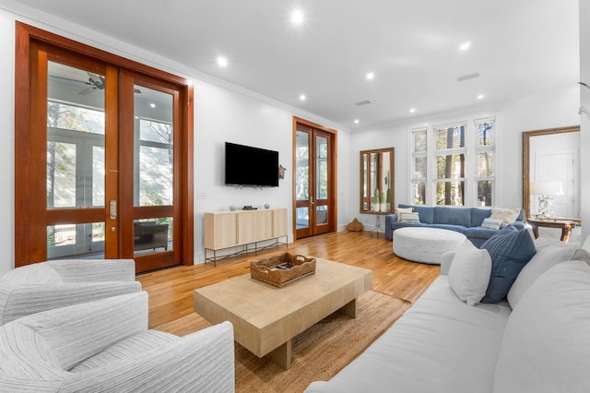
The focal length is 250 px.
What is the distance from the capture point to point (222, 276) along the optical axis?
3.29 metres

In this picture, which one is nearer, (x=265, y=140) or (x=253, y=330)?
(x=253, y=330)

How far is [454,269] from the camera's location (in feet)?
5.64

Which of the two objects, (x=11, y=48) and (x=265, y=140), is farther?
(x=265, y=140)

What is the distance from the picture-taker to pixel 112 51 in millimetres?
3061

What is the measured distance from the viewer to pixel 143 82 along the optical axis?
3.40m

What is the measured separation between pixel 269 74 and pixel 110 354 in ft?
12.9

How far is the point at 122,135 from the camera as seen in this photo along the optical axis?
3174mm

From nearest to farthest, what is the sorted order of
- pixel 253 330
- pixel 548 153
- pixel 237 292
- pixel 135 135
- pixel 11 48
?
1. pixel 253 330
2. pixel 237 292
3. pixel 11 48
4. pixel 135 135
5. pixel 548 153

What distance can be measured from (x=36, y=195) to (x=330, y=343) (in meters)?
3.24

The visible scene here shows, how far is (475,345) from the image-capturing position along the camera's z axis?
3.56 ft

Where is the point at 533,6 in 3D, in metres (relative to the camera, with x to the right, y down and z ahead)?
(2.38, -1.89, 2.50)

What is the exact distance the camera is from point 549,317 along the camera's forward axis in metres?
0.69

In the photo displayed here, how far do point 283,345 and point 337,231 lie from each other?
537cm

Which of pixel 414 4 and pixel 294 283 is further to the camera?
pixel 414 4

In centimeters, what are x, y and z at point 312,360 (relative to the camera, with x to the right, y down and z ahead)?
(12, 107, 164)

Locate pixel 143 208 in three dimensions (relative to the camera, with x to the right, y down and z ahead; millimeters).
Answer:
(-2047, 168, 3385)

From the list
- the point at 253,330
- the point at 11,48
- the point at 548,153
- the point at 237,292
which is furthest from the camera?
the point at 548,153

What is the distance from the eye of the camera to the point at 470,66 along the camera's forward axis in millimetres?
3723

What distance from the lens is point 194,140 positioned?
3816 mm

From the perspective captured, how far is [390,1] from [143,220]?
386 centimetres

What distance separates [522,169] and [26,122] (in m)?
7.57

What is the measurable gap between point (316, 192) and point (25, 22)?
5246mm
